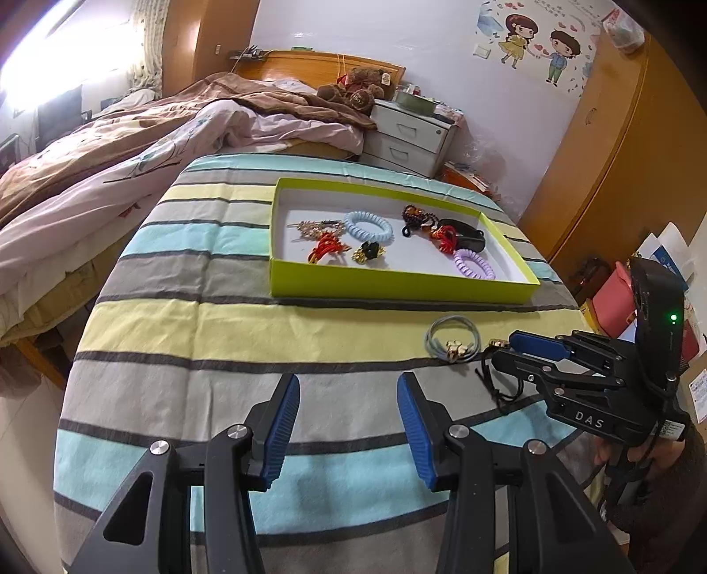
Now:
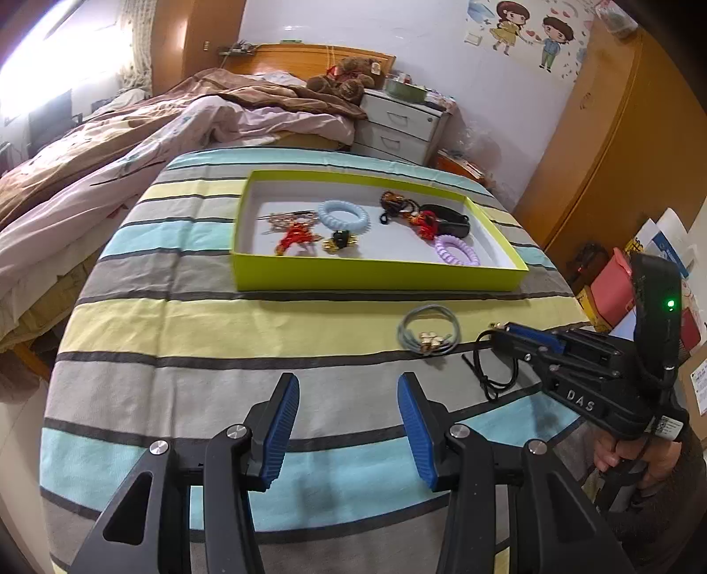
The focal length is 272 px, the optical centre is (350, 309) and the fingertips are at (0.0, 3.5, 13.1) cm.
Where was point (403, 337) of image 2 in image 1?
[430, 345]
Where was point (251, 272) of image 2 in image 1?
[287, 279]
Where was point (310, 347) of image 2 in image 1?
[346, 353]
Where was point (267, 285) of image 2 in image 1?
[301, 292]
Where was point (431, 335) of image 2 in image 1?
[457, 344]
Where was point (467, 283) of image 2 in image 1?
[484, 295]
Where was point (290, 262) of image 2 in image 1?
[323, 270]
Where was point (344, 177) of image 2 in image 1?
[367, 189]
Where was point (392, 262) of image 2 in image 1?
[416, 273]
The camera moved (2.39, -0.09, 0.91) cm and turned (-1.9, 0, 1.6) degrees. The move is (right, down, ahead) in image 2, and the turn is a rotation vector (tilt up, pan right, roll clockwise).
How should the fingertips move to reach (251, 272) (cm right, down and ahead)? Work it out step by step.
In image 1: (287, 279)
Lens distortion: too large to triangulate
Estimated depth ≈ 17.4 cm
Right of the camera ≈ -6.7 cm
Down from the camera ≈ -2.5 cm
Offset = (right, down, depth) - fingertips = (-6.7, -2.5, 17.4) - (0.0, 3.5, 13.1) = (-6.7, -6.0, 4.3) cm
Between the fingers? no
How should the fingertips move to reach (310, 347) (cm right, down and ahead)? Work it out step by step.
In image 1: (346, 353)
Lens distortion: small
Without the rotation = (346, 353) rotated by (1.9, 0, -1.6) degrees = (347, 344)
Disparity in x = 347 - 310 = 37 px
Pixels from centre = 347 - 350 = -3 px
Depth = (focal length * move right - pixels from centre * move ahead) / disparity = (272 * 2.39 - (-3) * 0.91) / 37 = (650.08 - (-2.73)) / 37 = 652.81 / 37 = 17.6 cm
Right of the camera = (x - centre x) * depth / focal length = (310 - 350) * 17.6 / 272 = -2.6 cm
Down from the camera = (y - centre y) * depth / focal length = (347 - 309) * 17.6 / 272 = 2.5 cm
Offset = (right, down, depth) - fingertips = (-2.6, 2.5, 17.6) - (0.0, 3.5, 13.1) = (-2.6, -1.0, 4.5) cm
Between the fingers? no
